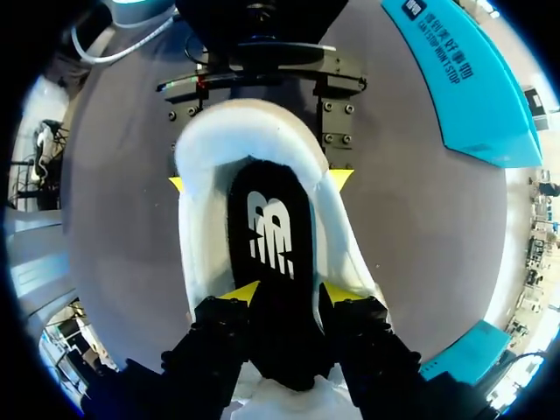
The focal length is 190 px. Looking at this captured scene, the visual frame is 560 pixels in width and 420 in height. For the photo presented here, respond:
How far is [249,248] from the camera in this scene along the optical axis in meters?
0.111

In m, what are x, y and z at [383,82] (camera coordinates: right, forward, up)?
(0.111, 0.161, 0.161)

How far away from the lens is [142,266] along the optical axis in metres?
0.149

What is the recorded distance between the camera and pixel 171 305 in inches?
6.12

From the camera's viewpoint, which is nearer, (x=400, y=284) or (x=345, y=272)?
(x=345, y=272)

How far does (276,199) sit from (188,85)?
91 mm

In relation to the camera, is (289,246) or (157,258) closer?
(289,246)

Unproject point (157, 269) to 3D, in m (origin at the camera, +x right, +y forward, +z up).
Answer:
(-0.143, 0.152, -0.057)

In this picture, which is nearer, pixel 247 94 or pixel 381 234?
pixel 247 94

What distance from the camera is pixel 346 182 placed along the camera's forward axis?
165 mm

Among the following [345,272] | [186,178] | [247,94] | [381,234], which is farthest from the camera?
[381,234]

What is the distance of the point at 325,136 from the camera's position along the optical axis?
101 mm

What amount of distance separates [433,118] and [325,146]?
0.207 meters

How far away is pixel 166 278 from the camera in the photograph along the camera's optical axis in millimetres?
153

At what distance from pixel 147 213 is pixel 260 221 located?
13.5 centimetres

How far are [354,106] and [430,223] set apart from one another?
0.163 meters

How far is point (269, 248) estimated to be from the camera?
11.0cm

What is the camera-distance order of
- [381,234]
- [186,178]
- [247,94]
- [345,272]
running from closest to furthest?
[186,178], [345,272], [247,94], [381,234]

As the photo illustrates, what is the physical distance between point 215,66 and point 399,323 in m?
0.320

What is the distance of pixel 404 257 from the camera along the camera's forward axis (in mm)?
178

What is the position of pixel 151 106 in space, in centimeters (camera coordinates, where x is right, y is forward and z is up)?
(-16.1, 13.6, 12.5)

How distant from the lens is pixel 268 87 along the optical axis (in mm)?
150

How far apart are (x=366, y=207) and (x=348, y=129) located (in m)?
0.089
